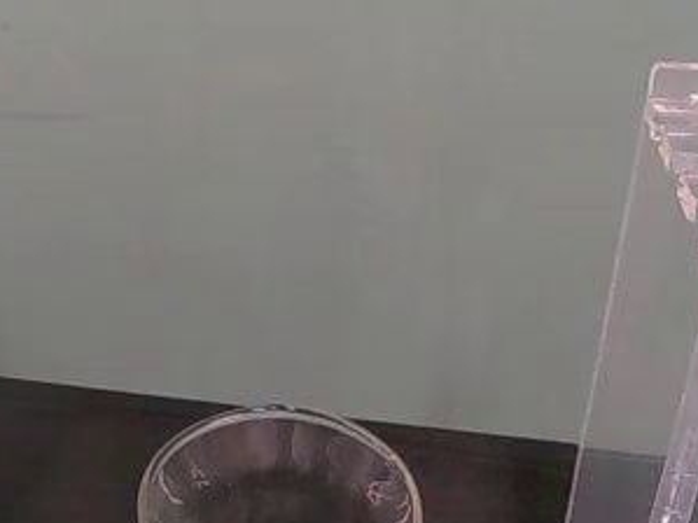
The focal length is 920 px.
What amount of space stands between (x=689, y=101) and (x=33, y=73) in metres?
0.61

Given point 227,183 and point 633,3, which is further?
point 227,183

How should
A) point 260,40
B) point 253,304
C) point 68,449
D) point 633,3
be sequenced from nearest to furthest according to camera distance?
point 68,449
point 633,3
point 260,40
point 253,304

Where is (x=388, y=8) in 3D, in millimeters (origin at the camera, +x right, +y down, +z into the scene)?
(28, -183, 663)

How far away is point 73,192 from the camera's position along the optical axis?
781 millimetres

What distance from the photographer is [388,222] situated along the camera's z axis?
2.512 ft

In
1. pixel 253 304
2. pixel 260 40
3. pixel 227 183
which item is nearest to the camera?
pixel 260 40

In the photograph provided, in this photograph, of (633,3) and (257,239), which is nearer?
(633,3)

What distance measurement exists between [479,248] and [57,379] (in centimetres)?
44.1

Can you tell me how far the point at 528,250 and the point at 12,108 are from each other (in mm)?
442

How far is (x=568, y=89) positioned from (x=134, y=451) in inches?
17.37

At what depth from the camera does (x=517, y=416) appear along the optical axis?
87.2cm

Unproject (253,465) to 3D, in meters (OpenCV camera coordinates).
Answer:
(-0.017, 0.035, 0.160)

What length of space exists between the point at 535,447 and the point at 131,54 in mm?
466

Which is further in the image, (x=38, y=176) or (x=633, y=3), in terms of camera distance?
(x=38, y=176)

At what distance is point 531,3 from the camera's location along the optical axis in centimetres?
64.9

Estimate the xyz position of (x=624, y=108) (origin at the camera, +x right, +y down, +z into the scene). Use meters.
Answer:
(0.196, -0.111, 0.683)

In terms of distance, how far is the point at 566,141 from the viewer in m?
0.70

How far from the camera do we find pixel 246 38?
2.255ft

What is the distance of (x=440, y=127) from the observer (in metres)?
0.71

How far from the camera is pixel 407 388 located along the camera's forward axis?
34.19 inches

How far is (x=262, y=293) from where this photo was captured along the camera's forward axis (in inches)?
32.34

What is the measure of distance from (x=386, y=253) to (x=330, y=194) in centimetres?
7.1
